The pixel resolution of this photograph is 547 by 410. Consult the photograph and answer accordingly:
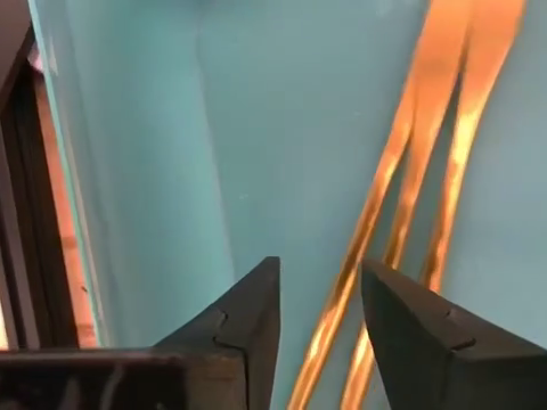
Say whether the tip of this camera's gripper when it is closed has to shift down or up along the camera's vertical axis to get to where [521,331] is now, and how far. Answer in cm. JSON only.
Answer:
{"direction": "down", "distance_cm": 2.5}

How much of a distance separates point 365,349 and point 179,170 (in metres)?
0.104

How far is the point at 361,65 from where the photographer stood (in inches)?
5.32

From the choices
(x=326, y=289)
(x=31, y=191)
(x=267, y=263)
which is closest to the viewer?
(x=267, y=263)

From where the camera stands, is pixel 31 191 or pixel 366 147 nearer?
pixel 366 147

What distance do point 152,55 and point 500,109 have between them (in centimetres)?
13.3

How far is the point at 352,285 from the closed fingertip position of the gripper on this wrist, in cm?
3.6

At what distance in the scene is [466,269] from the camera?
0.128 meters

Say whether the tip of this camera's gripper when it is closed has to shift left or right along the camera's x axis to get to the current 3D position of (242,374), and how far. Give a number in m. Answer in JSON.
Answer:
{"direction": "left", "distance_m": 0.019}

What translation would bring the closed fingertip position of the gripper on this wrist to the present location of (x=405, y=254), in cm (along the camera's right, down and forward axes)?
(3.4, -0.2, 2.5)

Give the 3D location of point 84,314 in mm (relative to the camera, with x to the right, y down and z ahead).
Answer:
(-92, 54, 182)

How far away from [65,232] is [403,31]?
0.572ft

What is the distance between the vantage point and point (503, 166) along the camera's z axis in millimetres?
123

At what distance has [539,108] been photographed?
119 mm

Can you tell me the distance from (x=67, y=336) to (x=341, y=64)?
0.177 m

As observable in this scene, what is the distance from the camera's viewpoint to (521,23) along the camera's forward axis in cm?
11.8

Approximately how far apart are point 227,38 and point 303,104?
42mm

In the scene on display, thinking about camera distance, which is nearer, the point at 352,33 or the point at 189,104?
the point at 352,33

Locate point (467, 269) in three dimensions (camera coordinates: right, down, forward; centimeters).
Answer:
(6.9, 2.3, 12.8)

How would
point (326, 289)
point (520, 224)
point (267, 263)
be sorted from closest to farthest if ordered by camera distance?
point (267, 263)
point (520, 224)
point (326, 289)

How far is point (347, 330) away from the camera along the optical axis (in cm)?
14.3

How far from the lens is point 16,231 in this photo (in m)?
0.172

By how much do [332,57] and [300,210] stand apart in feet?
0.194

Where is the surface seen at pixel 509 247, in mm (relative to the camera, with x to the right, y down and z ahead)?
(82, 15, 124)

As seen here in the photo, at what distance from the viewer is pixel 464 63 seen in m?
0.123

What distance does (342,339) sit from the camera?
143 millimetres
